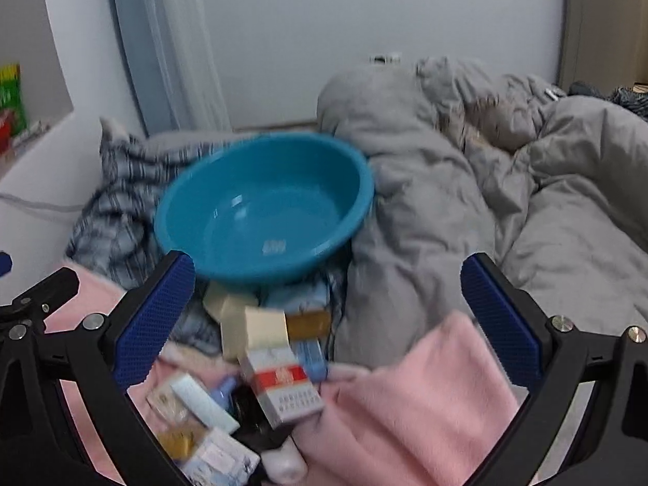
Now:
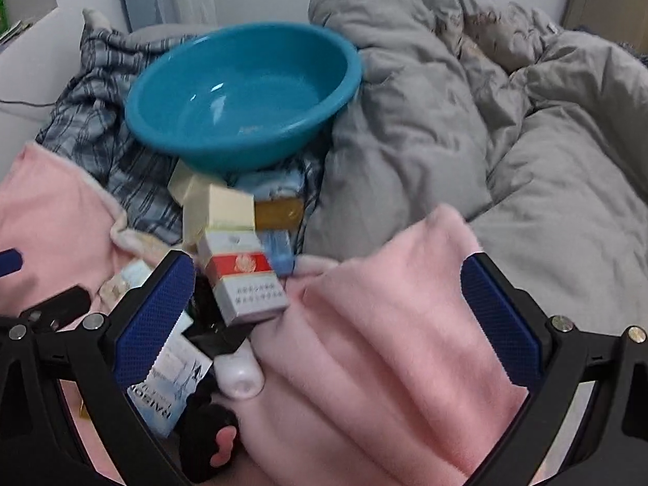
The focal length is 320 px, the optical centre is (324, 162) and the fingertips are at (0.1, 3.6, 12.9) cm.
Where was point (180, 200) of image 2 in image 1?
[216, 316]
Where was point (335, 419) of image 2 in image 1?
out of view
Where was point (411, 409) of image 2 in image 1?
[432, 485]
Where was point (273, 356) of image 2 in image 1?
[314, 449]
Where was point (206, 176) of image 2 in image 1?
[239, 296]
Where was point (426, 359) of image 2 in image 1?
[442, 447]
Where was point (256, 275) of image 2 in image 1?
[294, 385]
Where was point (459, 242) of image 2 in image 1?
[469, 346]
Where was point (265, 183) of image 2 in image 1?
[293, 298]
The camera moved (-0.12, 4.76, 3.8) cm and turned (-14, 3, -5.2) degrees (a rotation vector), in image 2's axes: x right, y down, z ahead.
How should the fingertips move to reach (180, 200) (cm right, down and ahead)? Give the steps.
Match in image 1: (216, 316)
Lens distortion: too large to triangulate
Depth by eye ≈ 34.0 cm
Right of the camera ≈ -16.7 cm
Down from the camera ≈ 4.4 cm
From the fingertips = (right, down, depth) − fingertips = (-16.7, 4.4, 34.0) − (0.1, 3.6, 12.9) = (-16.8, 0.8, 21.1) cm
Between the fingers? no
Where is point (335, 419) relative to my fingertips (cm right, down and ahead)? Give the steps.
Match in image 1: out of view, so can't triangulate
Depth by eye ≈ 13.4 cm
Right of the camera ≈ 0.6 cm
Down from the camera ≈ 14.3 cm
From the fingertips = (right, down, depth) − fingertips = (0.6, 14.3, 13.4) − (0.1, 3.6, 12.9) = (0.5, 10.7, 0.5) cm
Between the fingers? no
